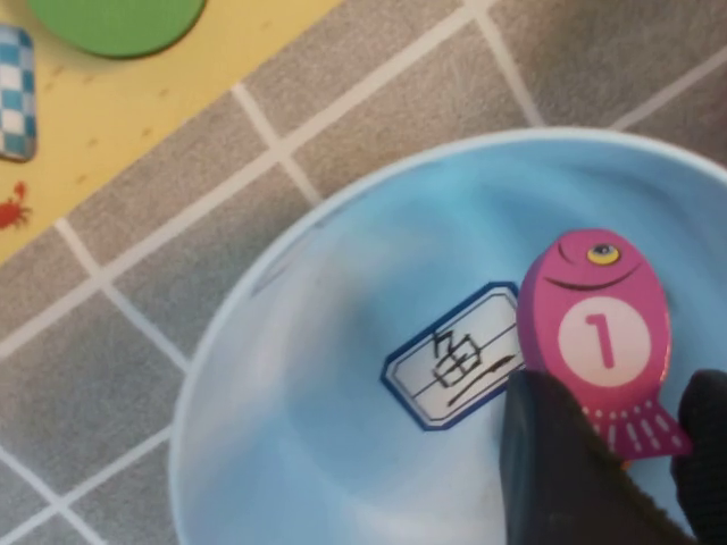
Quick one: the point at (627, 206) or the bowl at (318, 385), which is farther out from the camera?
The bowl at (318, 385).
